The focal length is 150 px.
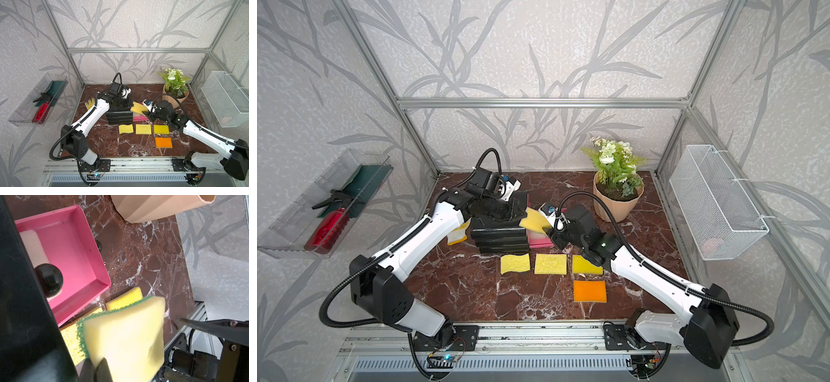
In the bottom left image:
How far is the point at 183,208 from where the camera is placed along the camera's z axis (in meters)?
0.340

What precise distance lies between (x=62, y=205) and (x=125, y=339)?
0.301 metres

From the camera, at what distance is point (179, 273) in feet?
2.070

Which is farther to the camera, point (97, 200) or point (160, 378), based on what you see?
point (160, 378)

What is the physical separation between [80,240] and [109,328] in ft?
0.880

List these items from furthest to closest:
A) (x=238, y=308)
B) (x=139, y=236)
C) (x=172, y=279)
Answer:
(x=238, y=308) → (x=172, y=279) → (x=139, y=236)

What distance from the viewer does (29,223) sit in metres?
0.219

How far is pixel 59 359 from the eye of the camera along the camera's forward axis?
108mm

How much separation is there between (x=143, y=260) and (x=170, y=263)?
0.491ft

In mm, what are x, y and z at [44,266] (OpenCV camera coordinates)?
(-73, -18, 125)

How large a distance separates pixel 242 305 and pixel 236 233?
0.852ft

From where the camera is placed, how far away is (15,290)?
86 millimetres

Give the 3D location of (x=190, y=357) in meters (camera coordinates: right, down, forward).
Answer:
(0.189, 0.193, 0.509)

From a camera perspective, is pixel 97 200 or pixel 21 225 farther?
pixel 97 200

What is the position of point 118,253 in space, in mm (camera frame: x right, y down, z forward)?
(-19, -89, 405)

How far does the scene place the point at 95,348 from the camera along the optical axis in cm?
8.6

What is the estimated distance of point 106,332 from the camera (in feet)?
0.294

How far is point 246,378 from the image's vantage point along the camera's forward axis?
0.179 m

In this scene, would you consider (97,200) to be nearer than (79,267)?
No

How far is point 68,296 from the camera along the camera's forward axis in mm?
293

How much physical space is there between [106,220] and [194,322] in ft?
1.029

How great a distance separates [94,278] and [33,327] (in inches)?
9.89

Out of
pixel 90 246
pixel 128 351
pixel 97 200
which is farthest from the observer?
pixel 97 200
